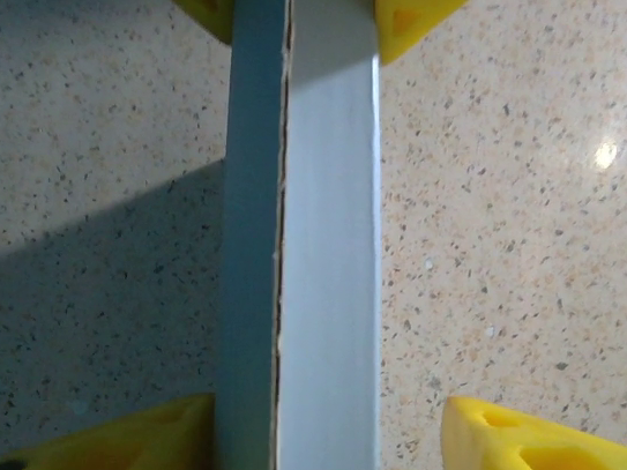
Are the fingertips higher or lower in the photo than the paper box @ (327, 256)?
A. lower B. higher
A
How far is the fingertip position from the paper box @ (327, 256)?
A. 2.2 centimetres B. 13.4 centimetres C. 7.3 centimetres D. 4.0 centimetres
D
